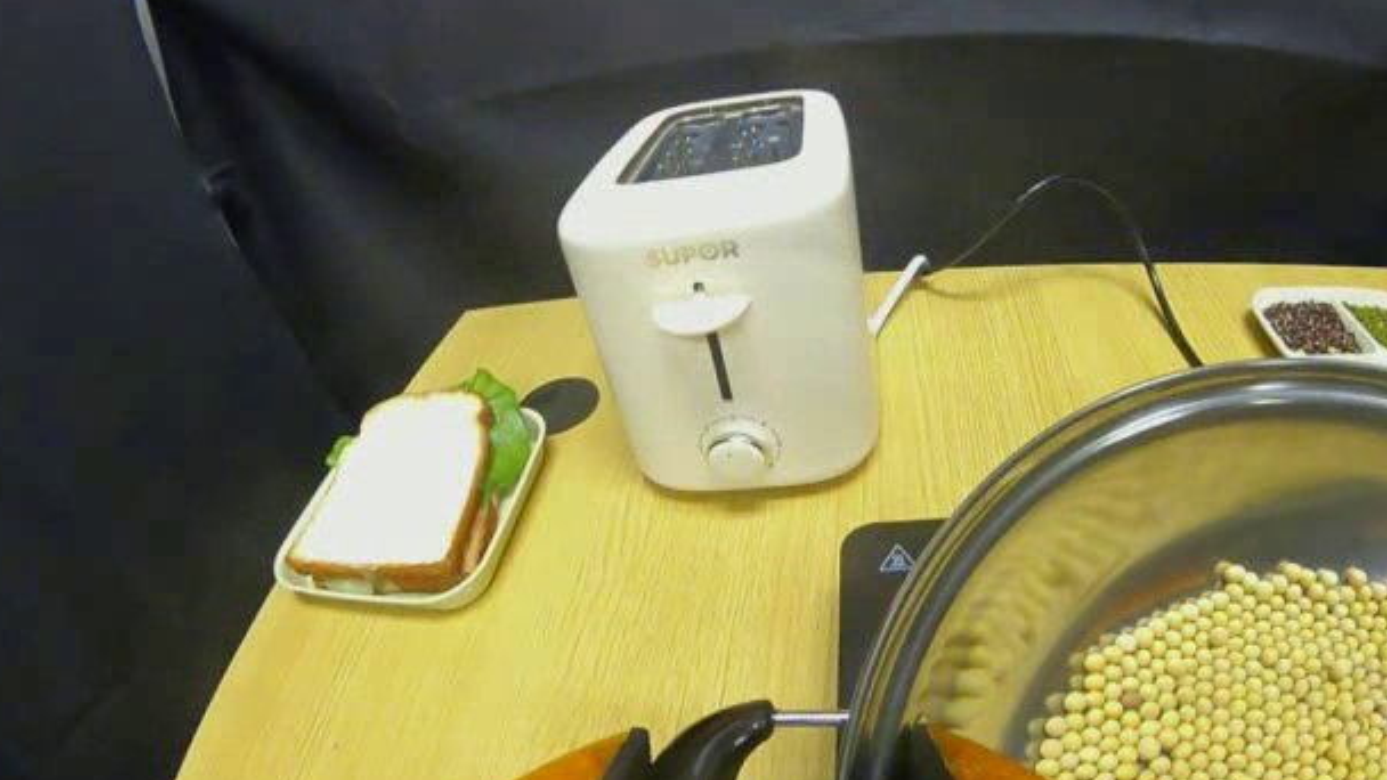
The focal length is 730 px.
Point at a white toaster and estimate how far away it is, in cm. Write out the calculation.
Pixel: (719, 293)
Edges: (585, 313), (861, 278)
Apparent size = √((861 - 585)² + (313 - 278)²) = 278 px
True size ≈ 10.4 cm
Depth = focal length × true size / apparent size = 730 × 10.4 / 278 = 27.3 cm
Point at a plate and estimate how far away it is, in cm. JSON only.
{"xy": [496, 546], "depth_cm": 29.2}
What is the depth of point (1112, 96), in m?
0.434
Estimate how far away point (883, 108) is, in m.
0.452
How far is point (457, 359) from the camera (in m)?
0.456
